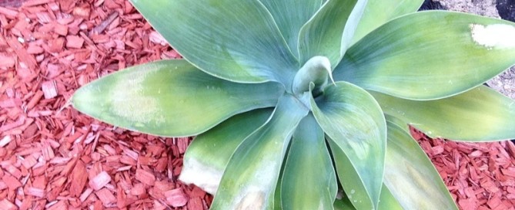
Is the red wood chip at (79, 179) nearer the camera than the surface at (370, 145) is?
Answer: nope
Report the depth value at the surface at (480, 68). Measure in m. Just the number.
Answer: 0.975
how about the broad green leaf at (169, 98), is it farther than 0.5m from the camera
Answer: yep
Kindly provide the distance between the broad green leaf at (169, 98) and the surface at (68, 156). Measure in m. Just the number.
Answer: 0.203
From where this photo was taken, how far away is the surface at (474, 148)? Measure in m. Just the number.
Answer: 1.250
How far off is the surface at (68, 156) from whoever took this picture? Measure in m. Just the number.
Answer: 1.103
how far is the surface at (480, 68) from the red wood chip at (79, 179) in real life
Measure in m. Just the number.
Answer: 0.565
